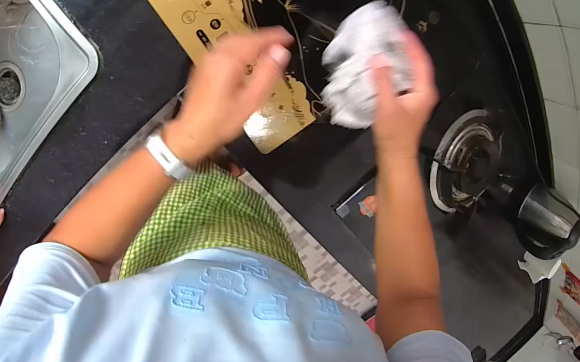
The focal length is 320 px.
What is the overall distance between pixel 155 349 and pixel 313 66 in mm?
364

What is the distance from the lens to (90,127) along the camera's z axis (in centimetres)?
39.6

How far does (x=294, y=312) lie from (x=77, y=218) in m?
0.226

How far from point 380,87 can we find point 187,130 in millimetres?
191

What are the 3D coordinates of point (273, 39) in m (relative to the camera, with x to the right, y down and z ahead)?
(-0.014, -0.131, 0.276)

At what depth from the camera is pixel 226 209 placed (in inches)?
22.47

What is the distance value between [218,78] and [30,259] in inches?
9.76

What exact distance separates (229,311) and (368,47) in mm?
280

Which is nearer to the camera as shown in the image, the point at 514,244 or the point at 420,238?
the point at 420,238

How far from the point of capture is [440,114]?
53.9cm

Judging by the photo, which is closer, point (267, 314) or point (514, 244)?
point (267, 314)

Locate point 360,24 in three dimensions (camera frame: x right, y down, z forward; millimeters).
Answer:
(80, -165, 308)

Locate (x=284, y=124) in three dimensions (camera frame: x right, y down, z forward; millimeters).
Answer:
(-8, -74, 415)

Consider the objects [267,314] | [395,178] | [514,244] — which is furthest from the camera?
[514,244]

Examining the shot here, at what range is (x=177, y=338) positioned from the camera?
0.634ft

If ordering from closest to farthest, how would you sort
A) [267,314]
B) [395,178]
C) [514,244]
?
[267,314]
[395,178]
[514,244]

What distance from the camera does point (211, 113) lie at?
26.8 centimetres

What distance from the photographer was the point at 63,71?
34.9 centimetres

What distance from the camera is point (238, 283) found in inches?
10.63

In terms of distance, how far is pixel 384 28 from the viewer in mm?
293

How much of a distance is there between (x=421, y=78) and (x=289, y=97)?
0.573ft

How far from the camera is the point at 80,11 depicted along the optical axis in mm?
321
